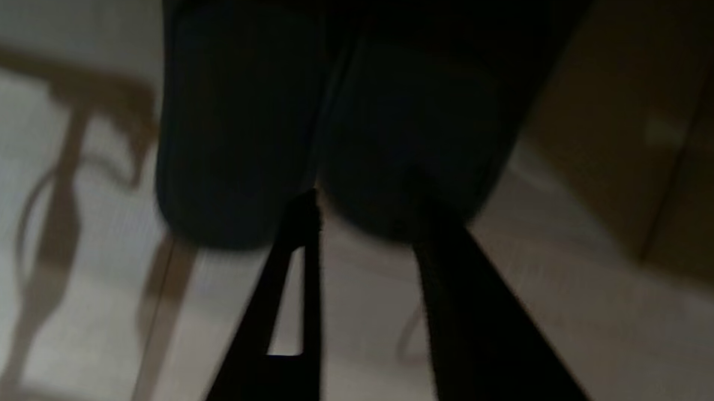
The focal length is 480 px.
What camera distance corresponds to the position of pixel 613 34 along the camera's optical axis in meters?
0.23

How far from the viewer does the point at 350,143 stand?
0.21 m

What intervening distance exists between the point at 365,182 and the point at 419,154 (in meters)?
0.03

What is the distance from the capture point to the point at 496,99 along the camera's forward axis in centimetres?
21.6

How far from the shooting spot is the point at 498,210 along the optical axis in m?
0.24

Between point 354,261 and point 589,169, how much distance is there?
0.15 m

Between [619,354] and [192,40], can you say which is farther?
[619,354]

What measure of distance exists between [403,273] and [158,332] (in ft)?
0.57

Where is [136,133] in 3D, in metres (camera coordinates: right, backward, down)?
(-0.148, -0.316, -0.045)

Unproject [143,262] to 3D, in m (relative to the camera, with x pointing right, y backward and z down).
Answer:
(-0.147, -0.322, 0.043)

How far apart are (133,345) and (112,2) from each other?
223 millimetres

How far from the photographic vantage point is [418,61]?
8.55 inches

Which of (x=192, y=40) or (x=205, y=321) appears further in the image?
(x=205, y=321)

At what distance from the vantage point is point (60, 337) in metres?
0.33

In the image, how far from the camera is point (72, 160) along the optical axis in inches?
12.53

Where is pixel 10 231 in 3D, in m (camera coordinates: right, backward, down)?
(-0.243, -0.322, 0.022)

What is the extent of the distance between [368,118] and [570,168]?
0.329 ft

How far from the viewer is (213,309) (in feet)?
1.06

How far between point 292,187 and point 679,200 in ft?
0.58

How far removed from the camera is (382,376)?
0.33 meters

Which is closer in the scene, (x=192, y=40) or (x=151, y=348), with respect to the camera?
(x=192, y=40)
